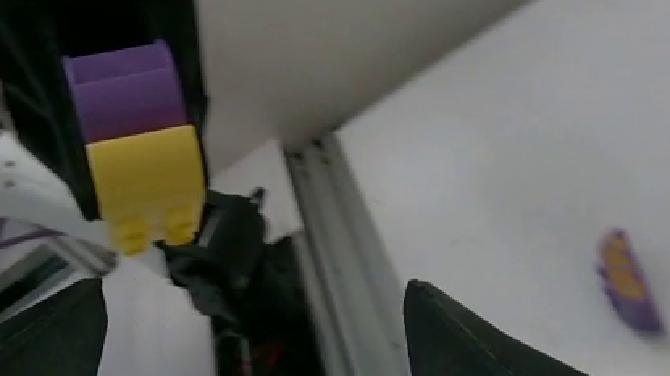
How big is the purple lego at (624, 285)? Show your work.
True span ≈ 6.4 cm
Edge pixels: (604, 237), (645, 332)
Apparent span = √((645 - 604)² + (332 - 237)²) = 103 px
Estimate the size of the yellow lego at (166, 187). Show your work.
True span ≈ 3.4 cm
Edge pixels: (98, 202), (204, 179)
Apparent span = √((204 - 98)² + (202 - 179)²) = 108 px
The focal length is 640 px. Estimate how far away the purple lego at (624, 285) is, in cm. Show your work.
Distance = focal length · true span / apparent span = 640 · 6.4 / 103 = 39.8 cm
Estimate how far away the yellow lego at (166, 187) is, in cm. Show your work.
Distance = focal length · true span / apparent span = 640 · 3.4 / 108 = 20.1 cm
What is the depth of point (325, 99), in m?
0.80
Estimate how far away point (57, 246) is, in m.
0.85
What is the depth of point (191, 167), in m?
0.20
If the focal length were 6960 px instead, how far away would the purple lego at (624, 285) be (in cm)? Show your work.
Distance = focal length · true span / apparent span = 6960 · 6.4 / 103 = 432.5 cm
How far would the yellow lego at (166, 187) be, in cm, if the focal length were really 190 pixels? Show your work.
Distance = focal length · true span / apparent span = 190 · 3.4 / 108 = 6.0 cm
